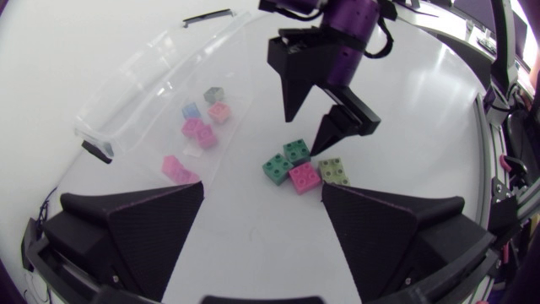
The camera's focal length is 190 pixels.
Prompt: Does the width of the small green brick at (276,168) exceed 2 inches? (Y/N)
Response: N

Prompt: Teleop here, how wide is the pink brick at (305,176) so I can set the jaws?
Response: ~1.2 inches

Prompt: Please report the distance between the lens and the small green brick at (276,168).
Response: ~9.9 inches

